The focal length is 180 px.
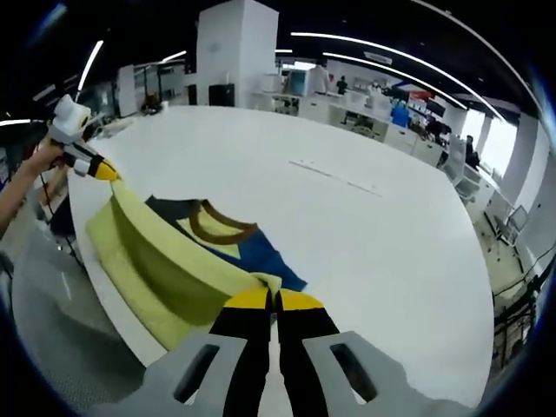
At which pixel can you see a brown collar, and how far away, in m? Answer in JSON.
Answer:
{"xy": [216, 228], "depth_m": 0.316}

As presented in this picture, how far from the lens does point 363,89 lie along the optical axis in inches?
169.25

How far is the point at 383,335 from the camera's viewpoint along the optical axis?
0.590 ft

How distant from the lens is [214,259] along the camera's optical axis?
0.534 feet

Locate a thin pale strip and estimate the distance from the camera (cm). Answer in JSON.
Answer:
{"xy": [334, 175], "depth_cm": 49.6}

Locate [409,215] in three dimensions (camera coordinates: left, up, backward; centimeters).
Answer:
(-35.1, -1.7, -38.7)

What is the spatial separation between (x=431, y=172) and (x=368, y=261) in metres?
0.77

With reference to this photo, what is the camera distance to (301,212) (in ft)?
1.21

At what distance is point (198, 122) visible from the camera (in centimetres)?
86.7

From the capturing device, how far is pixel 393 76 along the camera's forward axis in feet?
11.81

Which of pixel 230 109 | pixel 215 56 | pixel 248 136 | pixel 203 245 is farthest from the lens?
pixel 215 56

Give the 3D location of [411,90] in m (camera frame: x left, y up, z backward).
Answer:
(-3.944, 3.430, -3.363)

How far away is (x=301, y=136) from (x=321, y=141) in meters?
0.09

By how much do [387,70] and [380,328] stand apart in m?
6.42

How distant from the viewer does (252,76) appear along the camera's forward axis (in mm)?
2409

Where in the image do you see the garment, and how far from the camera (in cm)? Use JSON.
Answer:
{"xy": [174, 261], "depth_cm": 16.9}

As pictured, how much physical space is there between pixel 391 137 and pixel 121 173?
2.43 metres

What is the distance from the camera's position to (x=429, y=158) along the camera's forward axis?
1601mm

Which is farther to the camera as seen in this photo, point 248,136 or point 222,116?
point 222,116

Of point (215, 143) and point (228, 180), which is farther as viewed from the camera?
point (215, 143)
